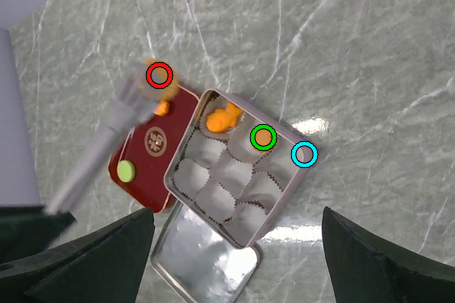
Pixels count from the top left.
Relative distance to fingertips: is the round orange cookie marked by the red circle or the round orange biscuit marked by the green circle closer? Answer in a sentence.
Considering the round orange cookie marked by the red circle and the round orange biscuit marked by the green circle, the one nearest the gripper tips turns out to be the round orange cookie.
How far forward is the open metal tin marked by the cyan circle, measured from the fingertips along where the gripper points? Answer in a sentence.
The remaining forward travel before the fingers are even with the open metal tin marked by the cyan circle is 186 mm.
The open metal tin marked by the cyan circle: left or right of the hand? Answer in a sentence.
Compared with the jaws, the open metal tin marked by the cyan circle is off to the right.
